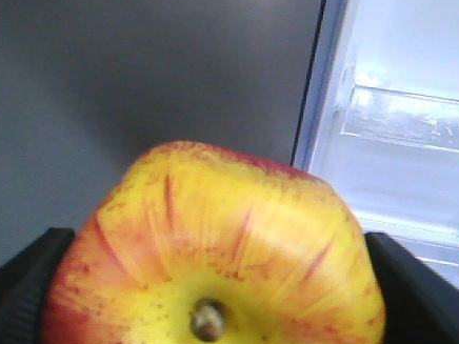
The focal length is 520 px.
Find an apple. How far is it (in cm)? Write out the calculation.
Location: (215, 285)
Endpoints: (55, 274), (373, 274)
Size in the image = 373 - 55 = 318 px
Real size ≈ 6.0 cm
Depth = focal length × real size / size in the image = 520 × 6.0 / 318 = 9.8 cm
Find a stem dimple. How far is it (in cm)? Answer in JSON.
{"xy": [207, 318], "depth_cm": 9.5}
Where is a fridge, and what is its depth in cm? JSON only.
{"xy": [430, 115], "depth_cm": 62.3}
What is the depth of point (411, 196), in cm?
82.3
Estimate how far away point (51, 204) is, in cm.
107.7
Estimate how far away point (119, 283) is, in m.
0.094
